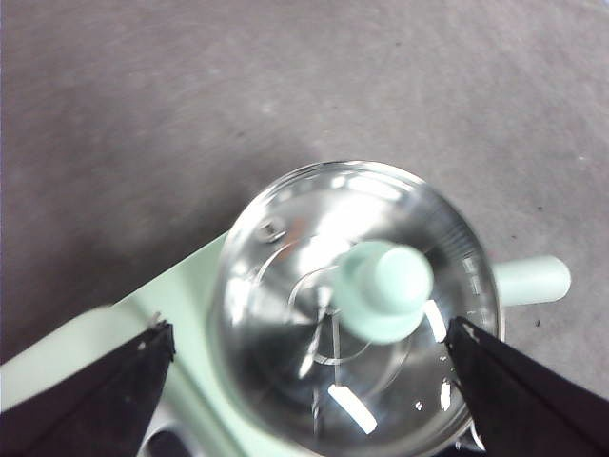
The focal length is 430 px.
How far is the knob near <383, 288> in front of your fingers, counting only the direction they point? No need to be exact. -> 6 cm
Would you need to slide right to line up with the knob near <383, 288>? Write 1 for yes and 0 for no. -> 1
